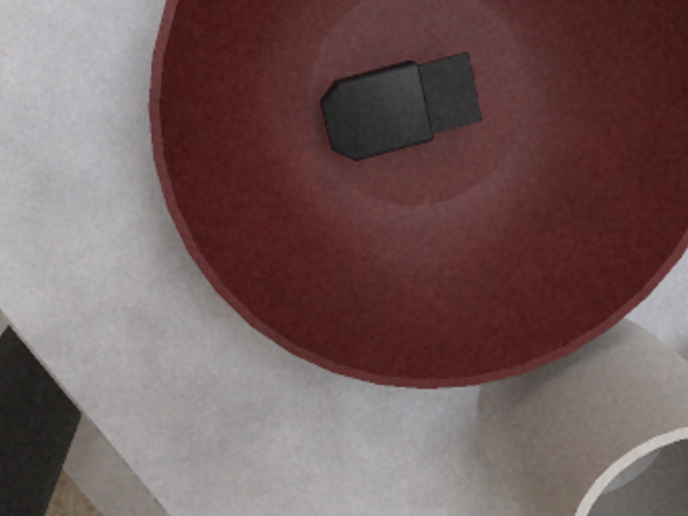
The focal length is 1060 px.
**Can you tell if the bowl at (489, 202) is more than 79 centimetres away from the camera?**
No.

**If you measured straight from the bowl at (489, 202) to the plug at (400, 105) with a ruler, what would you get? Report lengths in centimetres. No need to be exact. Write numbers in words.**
Five centimetres.

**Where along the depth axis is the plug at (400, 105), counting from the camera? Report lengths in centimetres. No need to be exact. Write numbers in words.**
Thirty-three centimetres.

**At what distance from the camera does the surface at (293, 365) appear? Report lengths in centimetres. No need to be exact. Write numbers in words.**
Thirty-seven centimetres.

